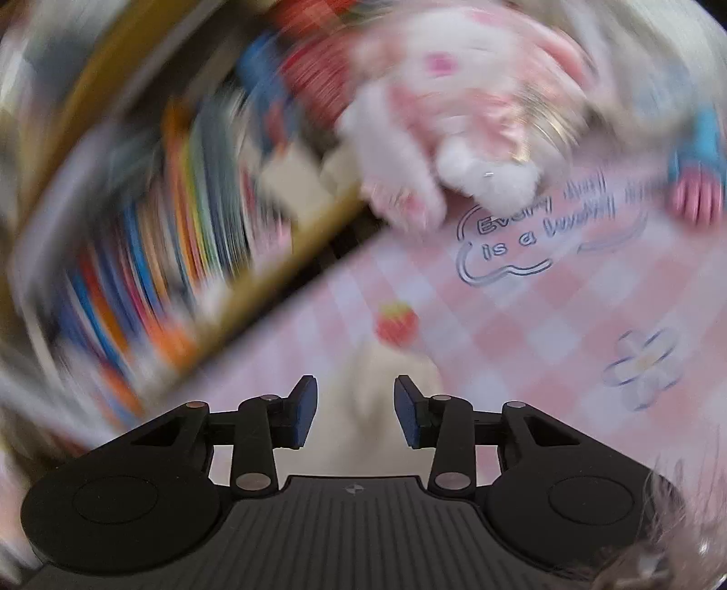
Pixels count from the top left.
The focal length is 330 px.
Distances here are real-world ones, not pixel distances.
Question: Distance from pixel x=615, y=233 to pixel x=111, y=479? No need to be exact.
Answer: 26 centimeters.

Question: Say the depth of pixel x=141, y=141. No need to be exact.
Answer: 27 centimeters.

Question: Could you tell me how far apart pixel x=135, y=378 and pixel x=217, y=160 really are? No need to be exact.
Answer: 33 centimeters.

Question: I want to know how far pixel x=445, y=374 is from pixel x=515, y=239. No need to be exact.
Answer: 11 centimeters.

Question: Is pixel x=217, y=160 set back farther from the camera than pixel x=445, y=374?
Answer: Yes.

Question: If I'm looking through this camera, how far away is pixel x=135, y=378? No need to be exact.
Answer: 42 centimeters.

